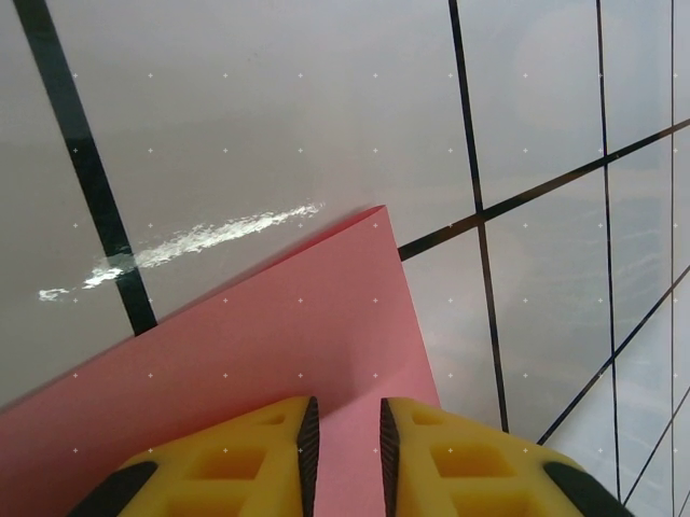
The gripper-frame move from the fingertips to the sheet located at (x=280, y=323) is 0.01 m to the left, 0.02 m up and 0.00 m forward.
